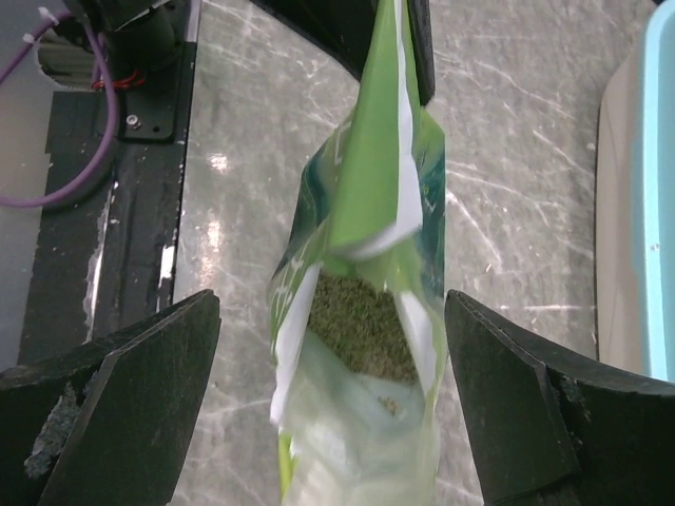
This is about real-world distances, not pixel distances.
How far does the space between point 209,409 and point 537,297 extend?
32.4 cm

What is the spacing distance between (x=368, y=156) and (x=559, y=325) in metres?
0.376

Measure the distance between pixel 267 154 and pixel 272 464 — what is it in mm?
284

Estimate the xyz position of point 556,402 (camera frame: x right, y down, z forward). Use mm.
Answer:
(36, 26, 71)

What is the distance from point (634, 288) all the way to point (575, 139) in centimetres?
19.4

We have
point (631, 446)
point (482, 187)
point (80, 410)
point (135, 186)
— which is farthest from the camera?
point (482, 187)

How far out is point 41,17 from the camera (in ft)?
1.349

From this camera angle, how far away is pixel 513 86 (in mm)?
465

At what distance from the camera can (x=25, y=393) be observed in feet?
0.202

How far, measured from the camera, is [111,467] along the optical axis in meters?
0.083

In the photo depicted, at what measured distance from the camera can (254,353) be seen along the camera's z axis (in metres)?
0.366

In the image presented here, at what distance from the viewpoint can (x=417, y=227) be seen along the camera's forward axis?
0.117 metres

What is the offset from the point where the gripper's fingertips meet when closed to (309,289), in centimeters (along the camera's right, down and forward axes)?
(-0.8, -0.4, 0.4)

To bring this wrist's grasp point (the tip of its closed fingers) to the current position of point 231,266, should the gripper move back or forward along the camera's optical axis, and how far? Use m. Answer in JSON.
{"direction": "forward", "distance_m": 0.232}

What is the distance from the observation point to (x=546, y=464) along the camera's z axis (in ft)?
0.242

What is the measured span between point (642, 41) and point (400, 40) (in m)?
0.405

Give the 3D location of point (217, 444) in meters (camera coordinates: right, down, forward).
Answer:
(-0.107, 0.162, 0.345)

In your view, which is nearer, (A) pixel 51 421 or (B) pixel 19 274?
(A) pixel 51 421

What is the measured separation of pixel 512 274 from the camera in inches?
16.20

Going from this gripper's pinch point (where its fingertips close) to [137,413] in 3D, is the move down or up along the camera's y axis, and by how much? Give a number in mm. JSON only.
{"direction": "down", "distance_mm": 19}

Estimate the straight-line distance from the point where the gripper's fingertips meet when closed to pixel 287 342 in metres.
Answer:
0.022

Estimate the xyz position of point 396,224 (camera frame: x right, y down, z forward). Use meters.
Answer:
(0.013, -0.007, 0.110)

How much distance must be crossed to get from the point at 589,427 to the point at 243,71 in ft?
1.476

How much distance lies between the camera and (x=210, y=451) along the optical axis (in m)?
0.343

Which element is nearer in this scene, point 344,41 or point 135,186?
point 344,41

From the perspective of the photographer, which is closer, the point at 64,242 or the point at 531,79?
the point at 64,242

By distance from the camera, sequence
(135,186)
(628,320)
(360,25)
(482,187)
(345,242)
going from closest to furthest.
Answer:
1. (345,242)
2. (360,25)
3. (628,320)
4. (135,186)
5. (482,187)
